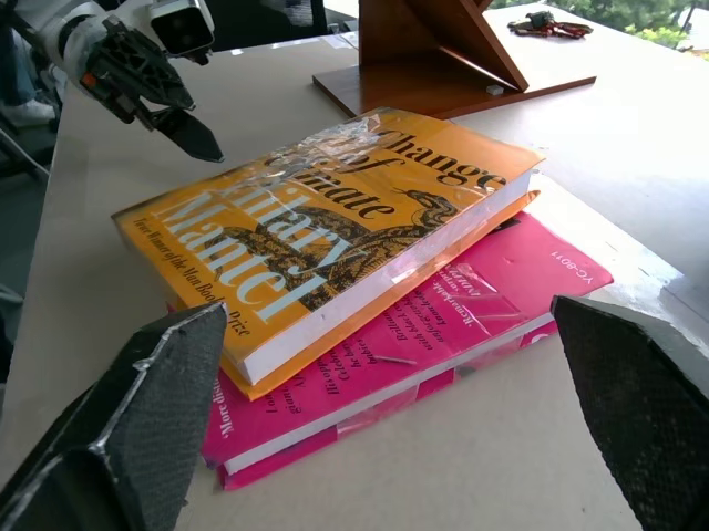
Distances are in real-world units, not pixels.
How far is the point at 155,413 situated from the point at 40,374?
252 millimetres

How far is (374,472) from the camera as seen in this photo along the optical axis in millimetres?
200

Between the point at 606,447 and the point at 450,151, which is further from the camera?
the point at 450,151

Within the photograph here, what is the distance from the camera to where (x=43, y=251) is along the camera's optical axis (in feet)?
1.142

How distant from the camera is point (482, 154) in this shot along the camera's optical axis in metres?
0.283

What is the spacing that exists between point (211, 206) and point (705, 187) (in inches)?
14.85

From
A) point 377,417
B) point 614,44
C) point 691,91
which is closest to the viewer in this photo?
point 377,417

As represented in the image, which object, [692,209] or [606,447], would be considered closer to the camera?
[606,447]

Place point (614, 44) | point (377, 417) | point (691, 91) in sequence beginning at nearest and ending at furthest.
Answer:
1. point (377, 417)
2. point (691, 91)
3. point (614, 44)

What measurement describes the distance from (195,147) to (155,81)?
6.2 cm

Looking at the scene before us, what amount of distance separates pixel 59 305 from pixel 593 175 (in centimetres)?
42.8

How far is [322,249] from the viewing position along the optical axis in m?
0.225

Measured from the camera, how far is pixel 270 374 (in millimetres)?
191

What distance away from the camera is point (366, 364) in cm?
20.2

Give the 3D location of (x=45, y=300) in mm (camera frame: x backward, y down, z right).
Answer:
(-306, 25, -214)

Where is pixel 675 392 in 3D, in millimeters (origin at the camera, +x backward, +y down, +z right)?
(-63, 19, 48)

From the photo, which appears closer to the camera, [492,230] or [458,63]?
[492,230]

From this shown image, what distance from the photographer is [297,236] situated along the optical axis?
23.5 cm

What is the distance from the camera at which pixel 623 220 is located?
1.051 feet

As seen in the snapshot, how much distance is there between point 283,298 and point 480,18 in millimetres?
347

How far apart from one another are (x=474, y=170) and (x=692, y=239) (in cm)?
17.0

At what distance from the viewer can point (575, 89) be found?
497mm

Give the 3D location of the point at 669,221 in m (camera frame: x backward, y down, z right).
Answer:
(-0.317, -0.032, 0.236)
